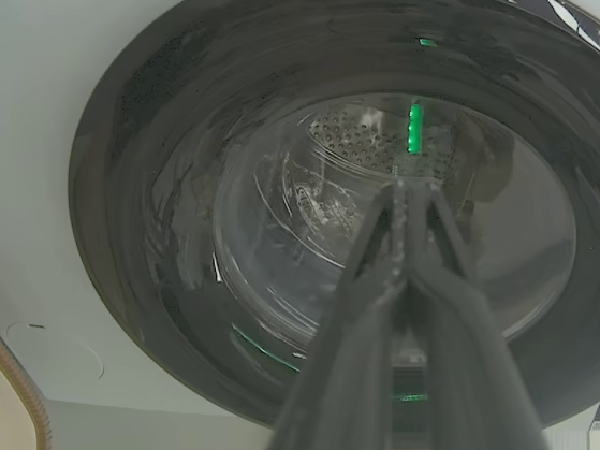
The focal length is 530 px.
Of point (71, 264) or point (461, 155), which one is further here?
point (71, 264)

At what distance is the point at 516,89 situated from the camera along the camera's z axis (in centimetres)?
30.9

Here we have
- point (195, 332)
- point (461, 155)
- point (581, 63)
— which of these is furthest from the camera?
point (195, 332)

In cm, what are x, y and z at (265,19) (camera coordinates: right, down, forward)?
(-2.1, -12.2, 31.3)

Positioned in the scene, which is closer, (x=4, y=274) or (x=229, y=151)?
(x=229, y=151)

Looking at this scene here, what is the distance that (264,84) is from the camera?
1.165 ft

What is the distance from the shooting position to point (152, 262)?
486mm

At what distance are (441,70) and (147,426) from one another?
85.6 cm

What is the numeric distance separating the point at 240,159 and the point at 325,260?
0.498 feet

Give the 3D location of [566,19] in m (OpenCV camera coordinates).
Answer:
(0.151, -0.118, 0.270)

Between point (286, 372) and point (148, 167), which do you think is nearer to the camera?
point (148, 167)

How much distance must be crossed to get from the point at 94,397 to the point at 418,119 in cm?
55.7

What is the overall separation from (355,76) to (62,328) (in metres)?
0.473

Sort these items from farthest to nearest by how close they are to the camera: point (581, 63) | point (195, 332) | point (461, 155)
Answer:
point (195, 332) > point (461, 155) > point (581, 63)

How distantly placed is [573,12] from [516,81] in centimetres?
5.3

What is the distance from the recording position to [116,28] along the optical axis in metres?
0.391

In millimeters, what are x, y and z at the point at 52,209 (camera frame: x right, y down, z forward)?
(-220, -16, 533)

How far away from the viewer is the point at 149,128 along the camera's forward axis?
1.305 feet

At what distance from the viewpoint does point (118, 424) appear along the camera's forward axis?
0.901 meters

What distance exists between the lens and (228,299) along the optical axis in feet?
1.701

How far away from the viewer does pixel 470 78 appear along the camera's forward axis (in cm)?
31.3

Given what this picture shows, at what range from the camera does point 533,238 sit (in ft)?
1.397

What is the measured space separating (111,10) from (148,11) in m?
0.029
